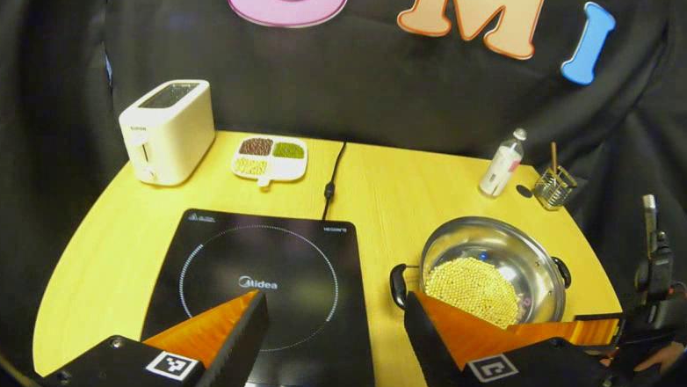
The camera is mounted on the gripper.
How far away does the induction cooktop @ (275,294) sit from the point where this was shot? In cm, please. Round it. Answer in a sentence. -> The range from the camera to the induction cooktop @ (275,294) is 31 cm.
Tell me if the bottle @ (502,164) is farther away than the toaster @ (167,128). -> Yes
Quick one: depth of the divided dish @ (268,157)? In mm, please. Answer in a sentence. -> The camera sees the divided dish @ (268,157) at a depth of 585 mm.
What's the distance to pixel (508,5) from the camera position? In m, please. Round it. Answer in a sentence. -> The camera is separated from pixel (508,5) by 0.37 m.
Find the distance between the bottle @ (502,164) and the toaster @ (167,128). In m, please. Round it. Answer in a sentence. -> The segment joining the bottle @ (502,164) and the toaster @ (167,128) has a length of 0.65 m.
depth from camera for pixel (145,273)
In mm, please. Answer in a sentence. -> Relative to the camera, pixel (145,273) sits at a depth of 323 mm.
